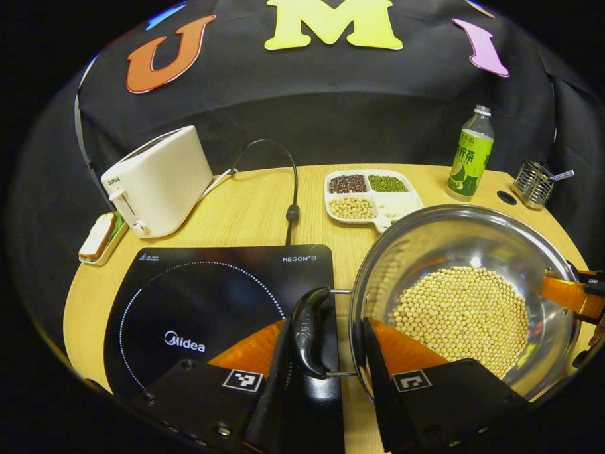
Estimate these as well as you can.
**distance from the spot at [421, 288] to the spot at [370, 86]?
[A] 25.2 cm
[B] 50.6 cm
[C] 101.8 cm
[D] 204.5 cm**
B

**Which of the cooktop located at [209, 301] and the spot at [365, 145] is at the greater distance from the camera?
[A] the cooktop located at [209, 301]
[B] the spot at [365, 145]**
B

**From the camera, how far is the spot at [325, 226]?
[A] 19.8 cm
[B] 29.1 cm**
B

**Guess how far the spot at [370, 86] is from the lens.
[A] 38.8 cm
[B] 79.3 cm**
A

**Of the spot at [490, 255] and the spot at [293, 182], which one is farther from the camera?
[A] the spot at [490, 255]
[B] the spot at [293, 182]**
B

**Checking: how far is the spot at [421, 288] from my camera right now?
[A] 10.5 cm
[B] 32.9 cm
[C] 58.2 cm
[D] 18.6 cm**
D

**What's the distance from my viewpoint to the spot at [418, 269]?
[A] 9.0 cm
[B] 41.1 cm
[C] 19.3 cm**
C

